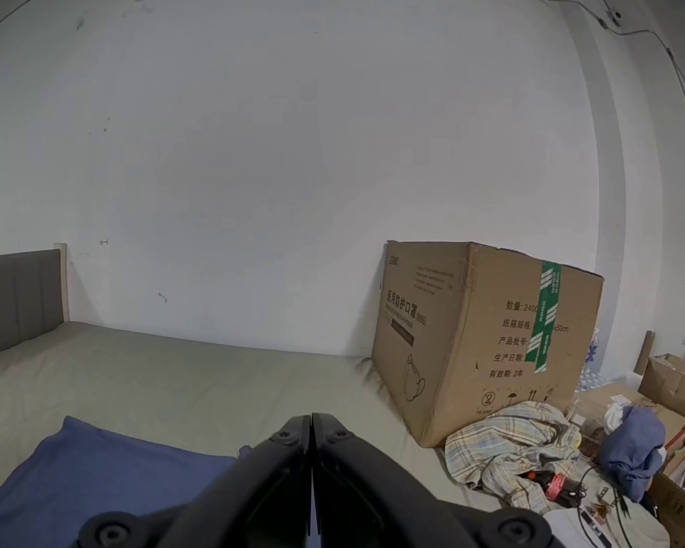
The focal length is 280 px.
closer: point x=304, y=357 or point x=171, y=362 - Point x=171, y=362
camera-to-point x=220, y=415 distance - 602 mm
point x=220, y=415 ↔ point x=366, y=190 distance - 947 mm
